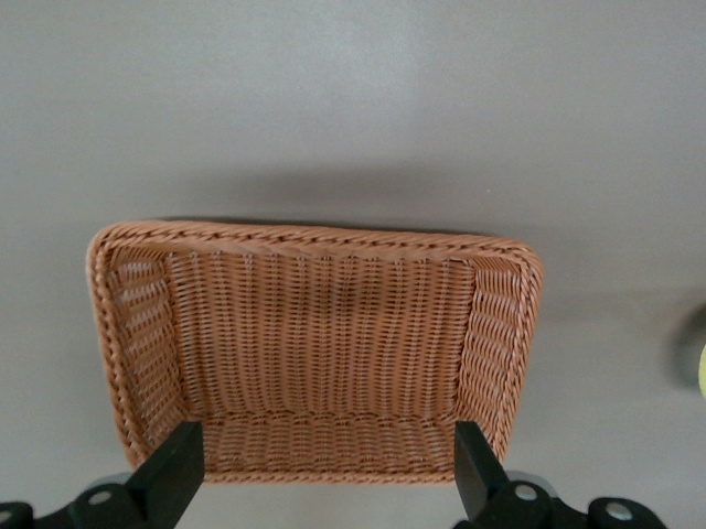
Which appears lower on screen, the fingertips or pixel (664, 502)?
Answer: Pixel (664, 502).
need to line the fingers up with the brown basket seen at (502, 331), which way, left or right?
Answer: Right.
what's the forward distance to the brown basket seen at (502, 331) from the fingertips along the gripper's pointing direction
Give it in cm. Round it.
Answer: 20 cm.
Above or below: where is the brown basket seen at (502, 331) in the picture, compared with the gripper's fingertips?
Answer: Above.
